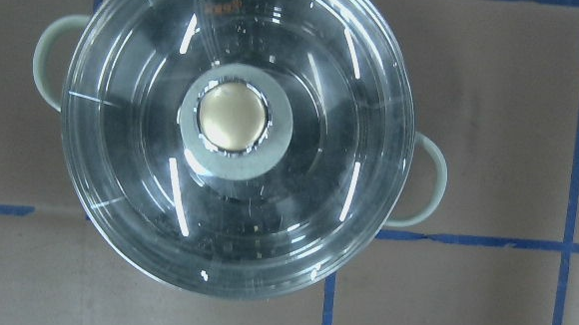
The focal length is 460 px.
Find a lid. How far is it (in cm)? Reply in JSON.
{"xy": [238, 116], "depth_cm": 26.2}
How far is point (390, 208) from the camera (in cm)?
33.4
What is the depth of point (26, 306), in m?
0.47
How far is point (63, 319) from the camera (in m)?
0.47
